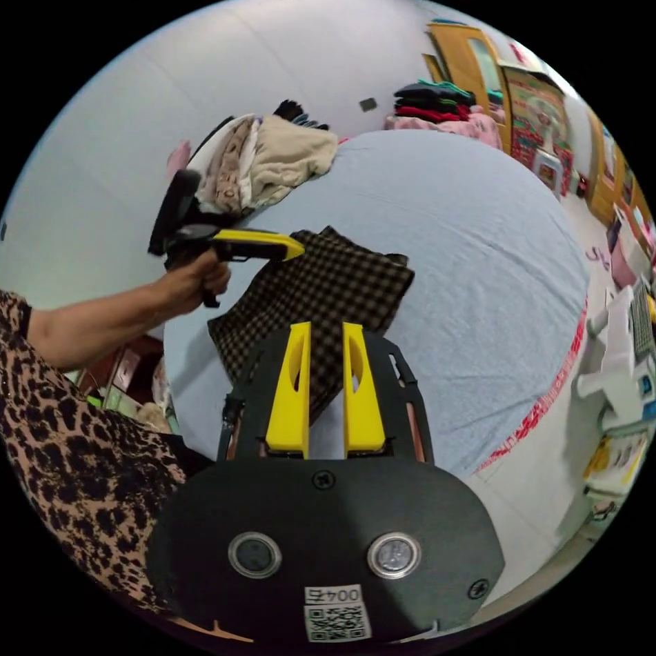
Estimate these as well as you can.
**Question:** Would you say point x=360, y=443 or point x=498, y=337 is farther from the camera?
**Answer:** point x=498, y=337

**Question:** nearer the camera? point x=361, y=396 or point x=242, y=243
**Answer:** point x=361, y=396

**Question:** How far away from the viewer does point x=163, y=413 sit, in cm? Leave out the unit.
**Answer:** 85.0

